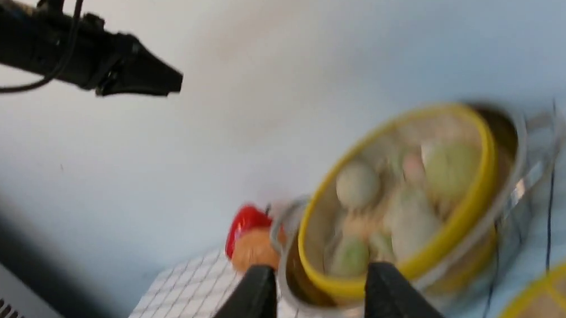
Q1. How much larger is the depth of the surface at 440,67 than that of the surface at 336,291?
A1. 138 mm.

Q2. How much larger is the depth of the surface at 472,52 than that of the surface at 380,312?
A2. 464 mm.

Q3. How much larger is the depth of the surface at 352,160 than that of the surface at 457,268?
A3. 193 mm.

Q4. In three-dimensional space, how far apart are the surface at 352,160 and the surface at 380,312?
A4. 490 mm.

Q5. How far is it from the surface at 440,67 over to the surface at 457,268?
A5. 277 mm.

